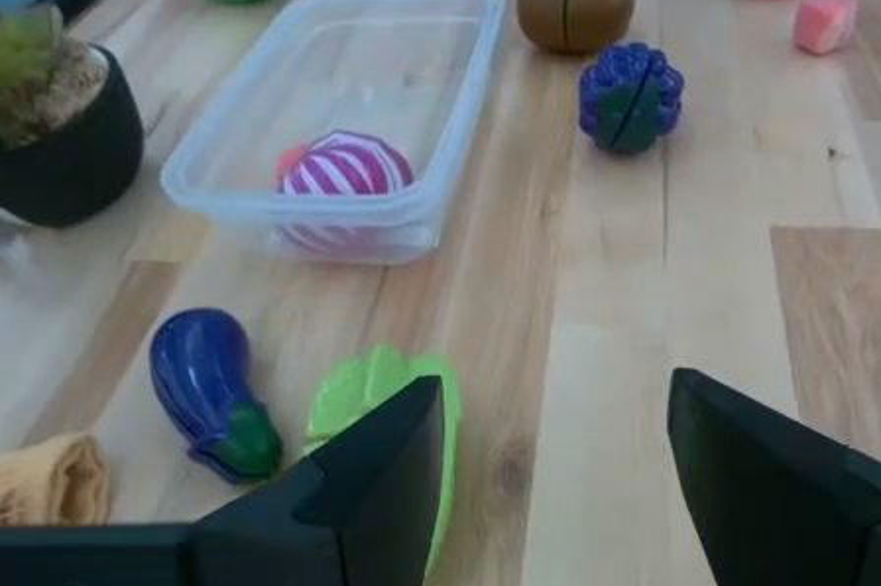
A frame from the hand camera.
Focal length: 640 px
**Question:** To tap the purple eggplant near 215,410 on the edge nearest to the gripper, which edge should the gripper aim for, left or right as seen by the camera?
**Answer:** Right

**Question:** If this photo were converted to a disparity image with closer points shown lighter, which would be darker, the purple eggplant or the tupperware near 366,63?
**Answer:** The tupperware

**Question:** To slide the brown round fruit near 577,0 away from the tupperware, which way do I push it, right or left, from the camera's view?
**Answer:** Right

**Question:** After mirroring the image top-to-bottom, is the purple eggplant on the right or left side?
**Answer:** Left

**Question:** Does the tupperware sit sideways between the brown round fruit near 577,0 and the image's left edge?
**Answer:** Yes

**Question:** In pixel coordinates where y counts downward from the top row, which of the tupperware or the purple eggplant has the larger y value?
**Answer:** The purple eggplant

